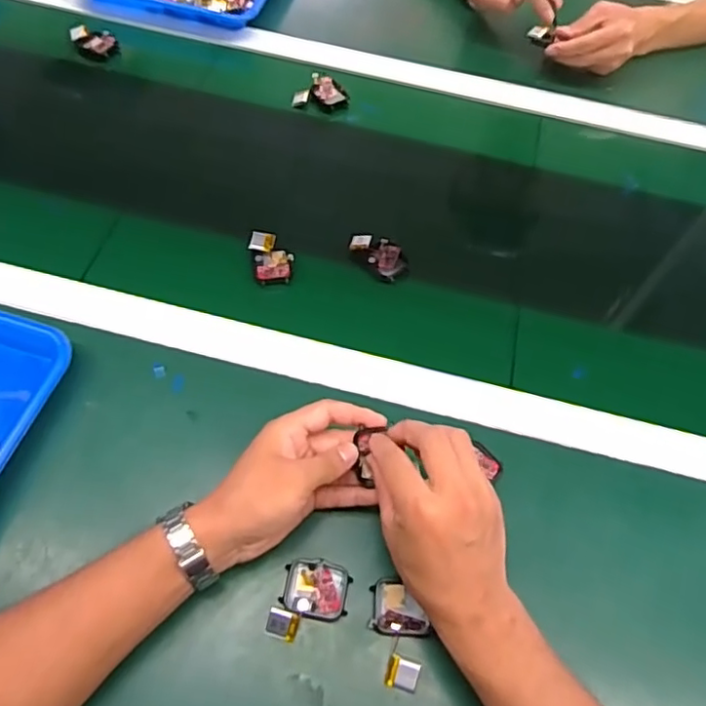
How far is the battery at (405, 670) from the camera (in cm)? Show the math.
Opposite edges: (399, 654), (390, 687)
Physical span ≈ 2.3 cm
Span in the image = √((399 − 390)² + (687 − 654)²) = 34 px
Focal length ≈ 590 px
Distance from the camera = focal length × physical span / span in the image = 590 × 2.3 / 34 = 39.9 cm
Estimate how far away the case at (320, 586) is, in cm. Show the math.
Opposite edges: (285, 567), (352, 580)
Physical span ≈ 5.0 cm
Span in the image = √((352 − 285)² + (580 − 567)²) = 68 px
Distance from the camera = focal length × physical span / span in the image = 590 × 5.0 / 68 = 43.4 cm
